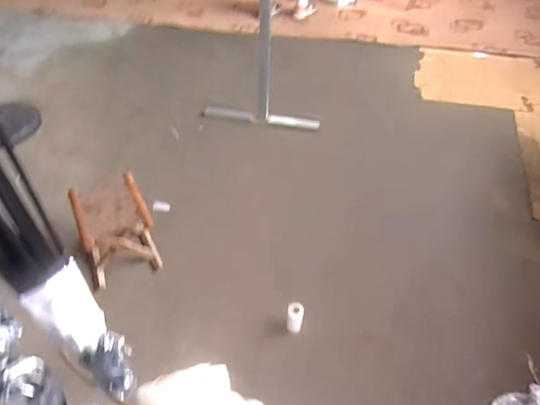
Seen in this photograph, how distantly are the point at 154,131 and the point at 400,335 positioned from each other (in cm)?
144.3

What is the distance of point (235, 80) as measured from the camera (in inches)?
90.64

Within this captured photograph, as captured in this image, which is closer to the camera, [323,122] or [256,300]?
[256,300]

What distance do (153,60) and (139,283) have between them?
1312 millimetres

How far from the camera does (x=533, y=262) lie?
1.75 m

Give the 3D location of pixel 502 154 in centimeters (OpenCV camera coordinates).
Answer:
(103.9, -21.7, 207.4)

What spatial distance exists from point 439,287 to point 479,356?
289 millimetres

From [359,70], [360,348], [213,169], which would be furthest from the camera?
[359,70]

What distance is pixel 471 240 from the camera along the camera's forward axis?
6.115 feet

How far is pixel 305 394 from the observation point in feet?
4.68

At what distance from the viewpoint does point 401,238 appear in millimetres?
1925

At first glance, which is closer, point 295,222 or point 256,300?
point 256,300

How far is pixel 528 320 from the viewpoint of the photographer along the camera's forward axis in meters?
1.62

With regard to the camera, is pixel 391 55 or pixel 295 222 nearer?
pixel 295 222

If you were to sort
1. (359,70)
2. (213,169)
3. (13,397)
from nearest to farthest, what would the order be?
(13,397), (213,169), (359,70)

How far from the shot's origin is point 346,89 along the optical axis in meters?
2.37

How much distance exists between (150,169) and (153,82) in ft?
1.83

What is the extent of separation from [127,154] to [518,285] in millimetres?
1717

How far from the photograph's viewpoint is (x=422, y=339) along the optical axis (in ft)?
5.40

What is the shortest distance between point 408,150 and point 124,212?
1353 mm

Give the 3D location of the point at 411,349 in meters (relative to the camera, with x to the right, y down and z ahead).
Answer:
(0.500, 0.520, 1.618)

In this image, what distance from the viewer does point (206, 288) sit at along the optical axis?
172.7 cm

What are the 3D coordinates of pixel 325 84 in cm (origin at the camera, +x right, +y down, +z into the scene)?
(28.6, -61.5, 233.6)
